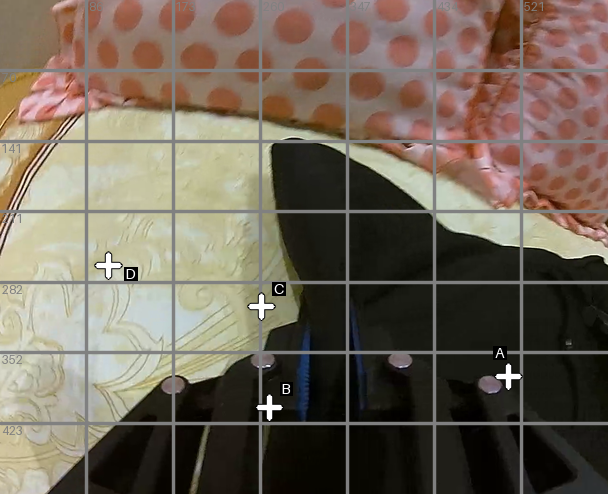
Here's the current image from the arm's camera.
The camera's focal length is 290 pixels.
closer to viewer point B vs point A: point B
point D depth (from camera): 129mm
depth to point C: 141mm
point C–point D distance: 84mm
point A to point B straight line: 129mm
